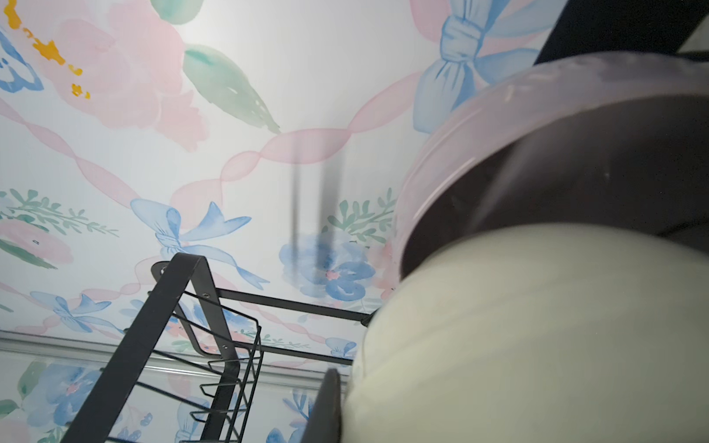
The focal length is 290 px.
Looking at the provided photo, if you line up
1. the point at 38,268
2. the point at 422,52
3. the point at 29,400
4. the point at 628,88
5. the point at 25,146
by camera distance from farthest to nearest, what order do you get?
the point at 29,400 > the point at 38,268 > the point at 25,146 > the point at 422,52 > the point at 628,88

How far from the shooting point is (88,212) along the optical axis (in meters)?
0.380

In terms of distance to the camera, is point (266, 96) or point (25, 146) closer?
point (266, 96)

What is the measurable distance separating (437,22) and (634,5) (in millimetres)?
123

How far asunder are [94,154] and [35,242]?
0.801 feet

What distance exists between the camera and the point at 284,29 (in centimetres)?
21.7

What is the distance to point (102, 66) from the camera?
250mm

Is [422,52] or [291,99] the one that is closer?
[422,52]

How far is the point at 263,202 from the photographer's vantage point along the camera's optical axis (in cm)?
33.6

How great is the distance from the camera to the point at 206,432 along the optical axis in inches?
11.76

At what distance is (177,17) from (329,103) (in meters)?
0.124

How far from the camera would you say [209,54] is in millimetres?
234

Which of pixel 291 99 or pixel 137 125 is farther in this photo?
pixel 137 125

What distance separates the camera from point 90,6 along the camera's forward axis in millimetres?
221

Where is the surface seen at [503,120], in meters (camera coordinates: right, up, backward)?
(0.044, 0.028, -0.086)

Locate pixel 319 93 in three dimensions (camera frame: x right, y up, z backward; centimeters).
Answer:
(-2.9, 10.0, -24.6)

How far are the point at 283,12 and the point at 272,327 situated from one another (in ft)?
1.565

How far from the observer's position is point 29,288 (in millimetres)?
527

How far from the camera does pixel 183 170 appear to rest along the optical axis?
317mm

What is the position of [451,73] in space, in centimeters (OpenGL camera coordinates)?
(7.5, 10.6, -22.4)

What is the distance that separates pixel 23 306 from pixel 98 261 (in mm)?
294

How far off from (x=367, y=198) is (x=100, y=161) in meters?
0.292

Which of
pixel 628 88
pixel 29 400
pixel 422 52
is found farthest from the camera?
pixel 29 400
